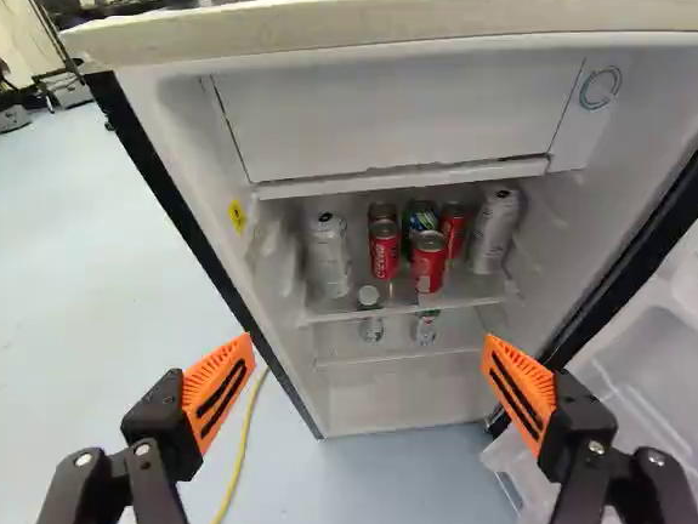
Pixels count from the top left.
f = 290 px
1. the depth at the dark green-blue can seen at (421, 215) in millimetres? Return JSON.
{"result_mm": 498}
2. Ranking the spot at (521, 363) and the fridge seen at (398, 117) by distance from the camera, which comes out farther? Return JSON.
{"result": "fridge seen at (398, 117)"}
3. distance camera the spot at (243, 284)
Give it in millimetres. Return JSON.
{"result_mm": 324}
4. Guess how far the spot at (452, 245) is from the lens. Give it in millimetres. Return JSON.
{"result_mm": 547}
5. Give me the range from the camera to the spot at (605, 457). Give it in millimetres. Return JSON.
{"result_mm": 90}
